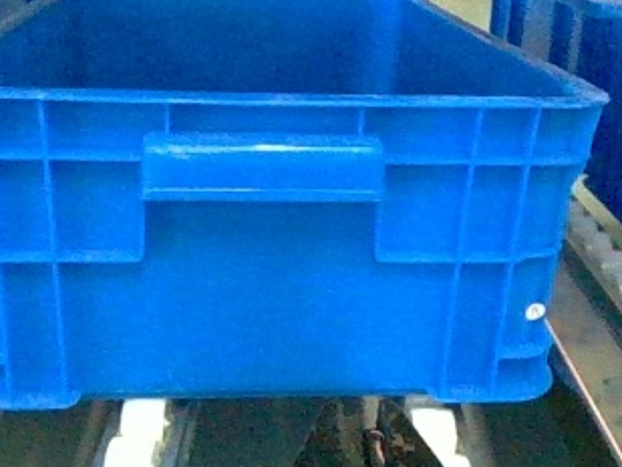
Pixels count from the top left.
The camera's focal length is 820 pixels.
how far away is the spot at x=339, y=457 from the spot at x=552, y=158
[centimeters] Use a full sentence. distance from the spot at x=552, y=158 to the spot at x=339, y=457 is roughly 30.5 centimeters
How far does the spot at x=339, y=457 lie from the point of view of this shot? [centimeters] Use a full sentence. The camera is separated from the spot at x=339, y=457 by 8.6 centimeters.
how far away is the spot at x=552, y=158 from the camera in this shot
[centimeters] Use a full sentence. In camera coordinates, the spot at x=552, y=158 has a depth of 36.6 centimeters.
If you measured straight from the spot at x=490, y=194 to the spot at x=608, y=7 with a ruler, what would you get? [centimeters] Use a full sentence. The distance of the spot at x=490, y=194 from the spot at x=608, y=7 is about 42.3 centimeters.
